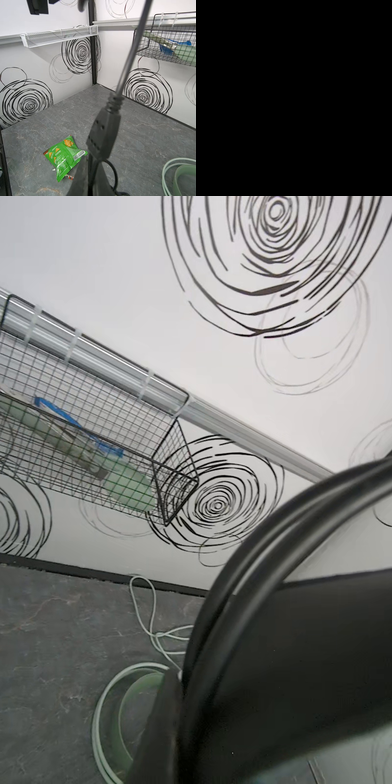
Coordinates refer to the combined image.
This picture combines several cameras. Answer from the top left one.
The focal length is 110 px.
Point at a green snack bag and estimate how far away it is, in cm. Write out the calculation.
Position in the image: (65, 156)
Edges: (53, 145), (73, 167)
Span in the image = √((73 - 53)² + (167 - 145)²) = 30 px
Real span ≈ 11.6 cm
Depth = focal length · real span / span in the image = 110 · 11.6 / 30 = 42.5 cm
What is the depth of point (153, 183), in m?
0.354
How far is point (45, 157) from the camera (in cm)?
44.4
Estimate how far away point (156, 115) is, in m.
0.595
